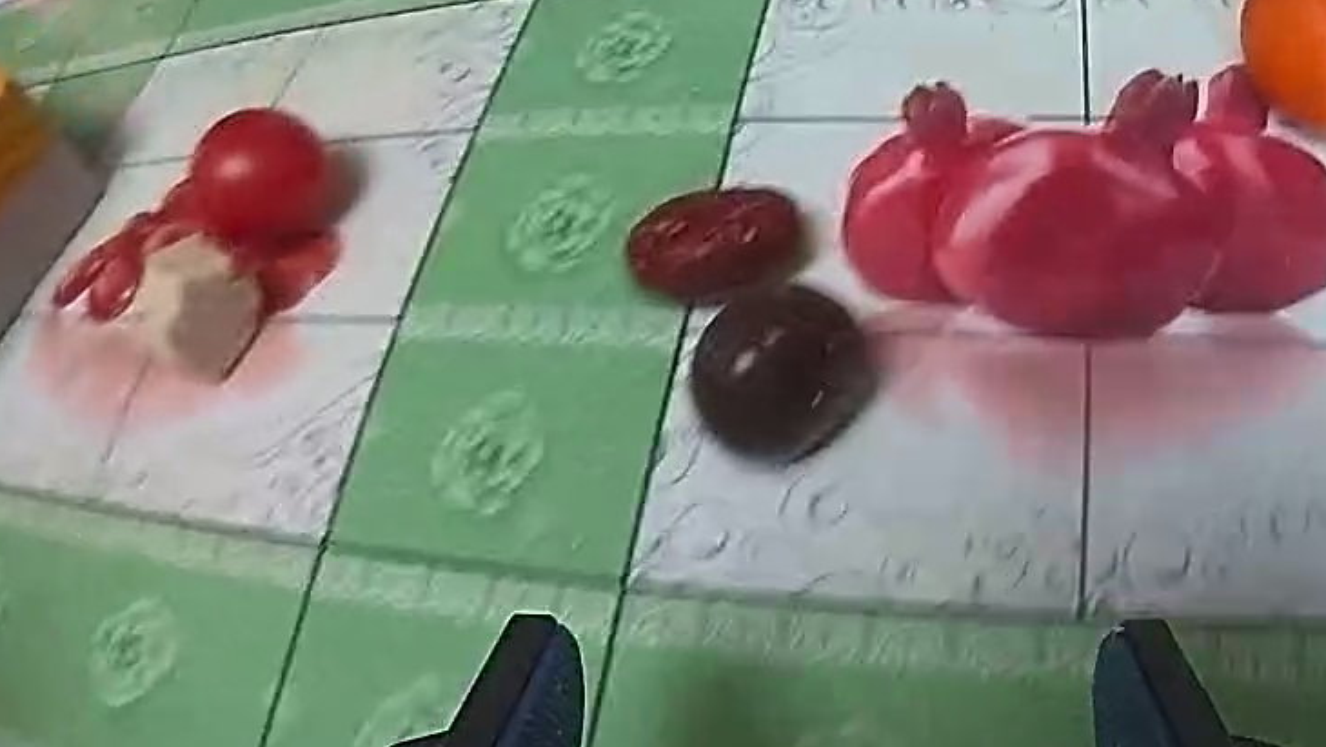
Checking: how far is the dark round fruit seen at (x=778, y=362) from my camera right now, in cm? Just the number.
15.7
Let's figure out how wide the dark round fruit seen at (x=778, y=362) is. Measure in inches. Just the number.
1.0
